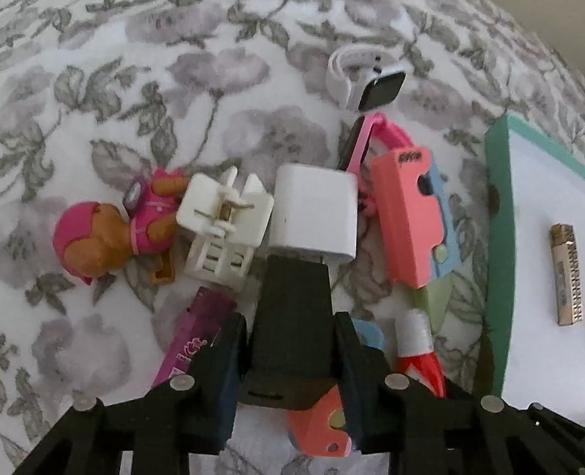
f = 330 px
### Looking at this photo, what's the depth of the spot at column 138, row 131? I need it in cm.
approx. 17 cm

### Does the spot at column 138, row 273 lie beyond 40 cm of the camera?
no

### How far away does the spot at column 119, row 248 sit from the point where this was shot? I need it in cm.
approx. 13 cm

